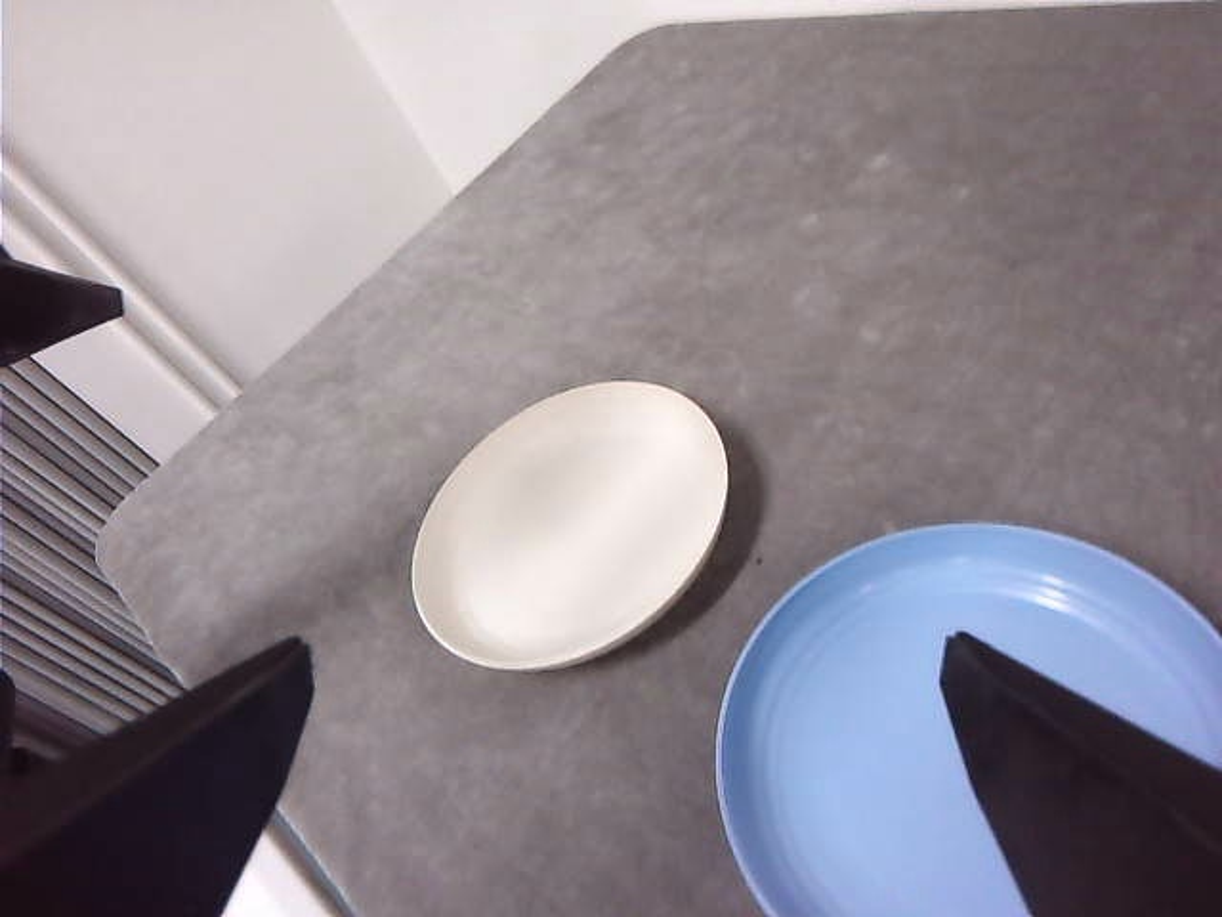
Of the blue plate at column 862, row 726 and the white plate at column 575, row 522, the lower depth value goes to the blue plate.
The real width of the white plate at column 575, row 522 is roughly 19.6 centimetres.
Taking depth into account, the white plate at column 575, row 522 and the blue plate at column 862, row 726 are 20.6 centimetres apart.
